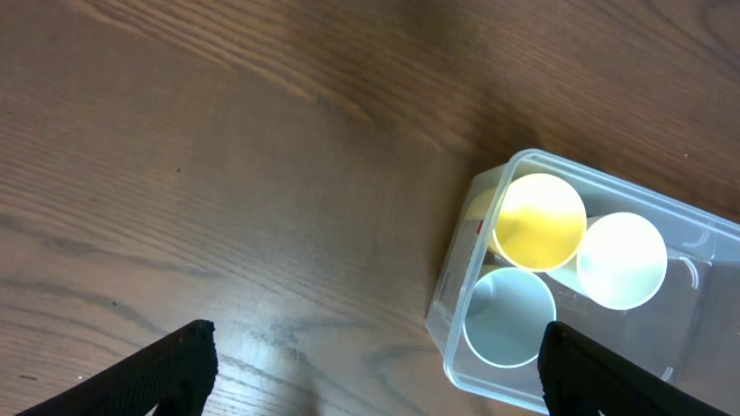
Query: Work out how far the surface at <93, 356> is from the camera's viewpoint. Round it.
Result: 0.33 m.
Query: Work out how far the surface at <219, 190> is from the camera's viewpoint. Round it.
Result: 0.34 m.
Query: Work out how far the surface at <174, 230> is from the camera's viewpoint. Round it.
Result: 0.34 m.
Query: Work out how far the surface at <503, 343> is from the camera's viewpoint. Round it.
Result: 0.30 m.
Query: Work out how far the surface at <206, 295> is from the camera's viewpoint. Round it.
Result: 0.34 m.
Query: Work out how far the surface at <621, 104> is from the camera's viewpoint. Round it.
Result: 0.39 m.
